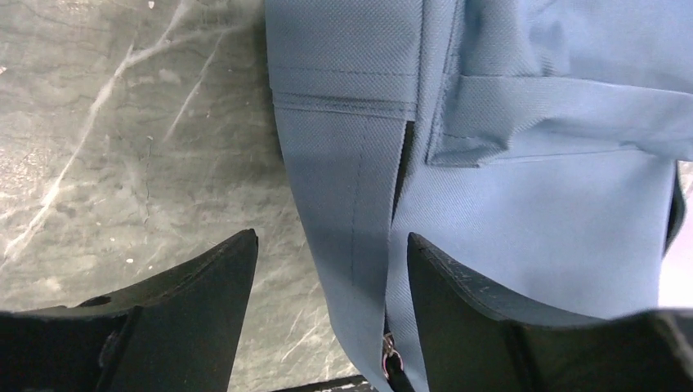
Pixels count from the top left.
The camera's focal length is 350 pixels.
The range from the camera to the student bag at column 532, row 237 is 211 mm.
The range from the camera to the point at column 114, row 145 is 163 mm.
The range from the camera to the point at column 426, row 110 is 134 mm.
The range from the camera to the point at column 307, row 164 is 157 mm.
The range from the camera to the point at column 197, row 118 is 175 mm.
